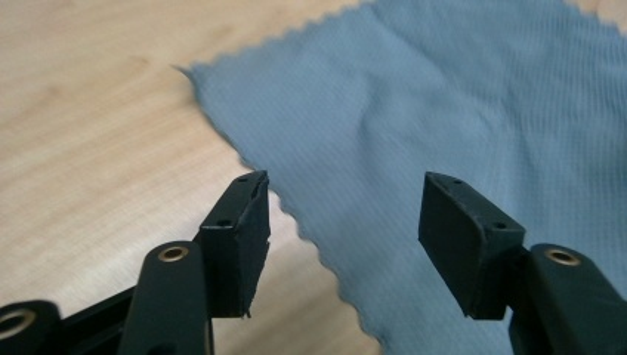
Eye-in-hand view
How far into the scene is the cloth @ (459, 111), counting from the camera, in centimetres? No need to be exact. approximately 16 centimeters
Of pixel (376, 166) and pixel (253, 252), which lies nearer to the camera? pixel (253, 252)
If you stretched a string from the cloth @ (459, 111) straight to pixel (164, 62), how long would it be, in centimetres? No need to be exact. approximately 15 centimeters
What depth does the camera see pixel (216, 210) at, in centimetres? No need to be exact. approximately 8 centimeters
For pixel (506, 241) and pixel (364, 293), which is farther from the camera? pixel (364, 293)
